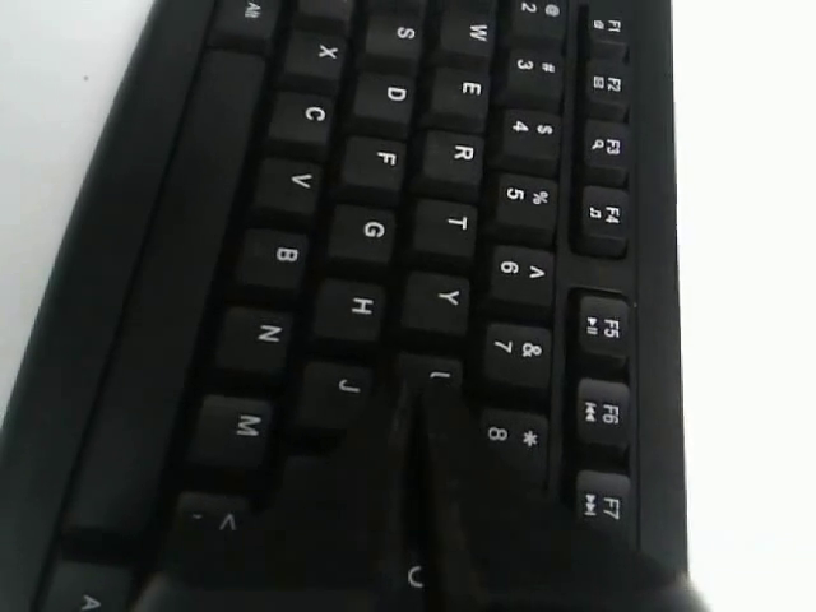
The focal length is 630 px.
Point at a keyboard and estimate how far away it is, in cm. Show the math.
Location: (344, 196)
Edges: (43, 306), (676, 306)
Apparent span = 676 − 43 = 633 px
True span ≈ 14.3 cm
Distance = focal length × true span / apparent span = 630 × 14.3 / 633 = 14.2 cm
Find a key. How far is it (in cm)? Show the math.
Location: (231, 436)
Edges: (195, 429), (268, 438)
Apparent span = √((268 − 195)² + (438 − 429)²) = 74 px
True span ≈ 1.5 cm
Distance = focal length × true span / apparent span = 630 × 1.5 / 74 = 12.8 cm
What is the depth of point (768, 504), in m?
0.150
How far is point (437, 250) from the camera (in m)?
0.144
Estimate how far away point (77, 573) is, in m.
0.115
